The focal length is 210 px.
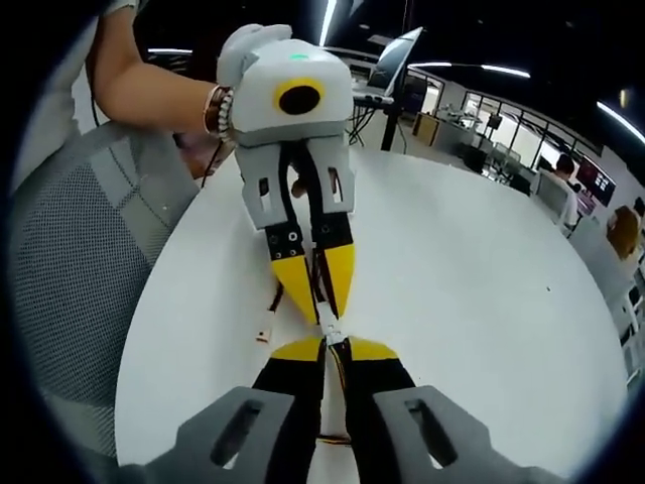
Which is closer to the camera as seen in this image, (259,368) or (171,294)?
(259,368)

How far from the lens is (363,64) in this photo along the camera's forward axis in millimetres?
3819

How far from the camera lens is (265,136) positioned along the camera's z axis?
0.123m

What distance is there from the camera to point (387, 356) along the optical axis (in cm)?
8.3

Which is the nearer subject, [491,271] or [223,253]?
[223,253]

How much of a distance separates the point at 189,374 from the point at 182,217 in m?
0.209

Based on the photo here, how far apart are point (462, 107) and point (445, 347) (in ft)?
22.303

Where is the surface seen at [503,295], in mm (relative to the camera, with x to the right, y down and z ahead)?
(231, 68, 210)

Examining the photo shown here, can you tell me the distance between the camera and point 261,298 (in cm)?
17.6

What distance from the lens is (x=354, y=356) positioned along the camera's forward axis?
3.47 inches

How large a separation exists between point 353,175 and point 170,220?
270mm

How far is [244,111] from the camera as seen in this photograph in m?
0.096

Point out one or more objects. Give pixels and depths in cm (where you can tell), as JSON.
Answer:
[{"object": "loose white connector", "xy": [265, 334], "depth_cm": 15.2}, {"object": "grey mesh chair", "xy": [71, 272]}]

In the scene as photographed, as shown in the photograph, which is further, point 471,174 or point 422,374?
point 471,174

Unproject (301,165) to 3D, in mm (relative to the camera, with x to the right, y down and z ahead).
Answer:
(-22, -61, 155)

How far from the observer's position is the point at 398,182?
0.400m

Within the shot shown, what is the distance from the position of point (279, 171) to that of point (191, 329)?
14.5cm

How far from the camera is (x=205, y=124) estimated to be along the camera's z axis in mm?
160
